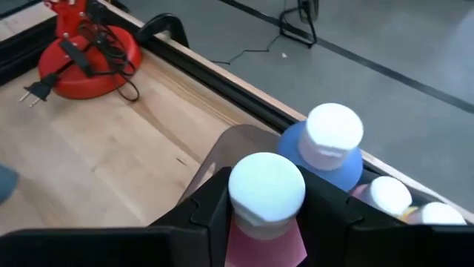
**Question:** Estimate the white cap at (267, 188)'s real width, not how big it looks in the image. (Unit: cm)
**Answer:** 2.5 cm

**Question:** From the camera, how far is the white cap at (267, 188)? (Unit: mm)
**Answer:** 84 mm

